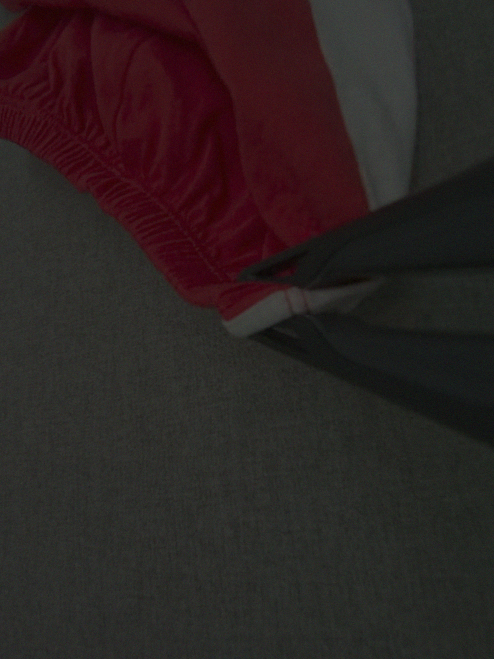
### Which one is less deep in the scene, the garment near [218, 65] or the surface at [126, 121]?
garment near [218, 65]

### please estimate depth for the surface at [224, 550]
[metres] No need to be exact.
0.12

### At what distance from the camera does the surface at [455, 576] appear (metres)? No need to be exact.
0.10

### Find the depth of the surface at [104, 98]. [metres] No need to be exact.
0.14

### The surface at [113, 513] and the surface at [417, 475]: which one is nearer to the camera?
surface at [417, 475]

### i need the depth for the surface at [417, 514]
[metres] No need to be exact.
0.10

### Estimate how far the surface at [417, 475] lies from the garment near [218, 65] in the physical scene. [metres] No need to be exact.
0.13

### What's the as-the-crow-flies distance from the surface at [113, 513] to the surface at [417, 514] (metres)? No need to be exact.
0.10

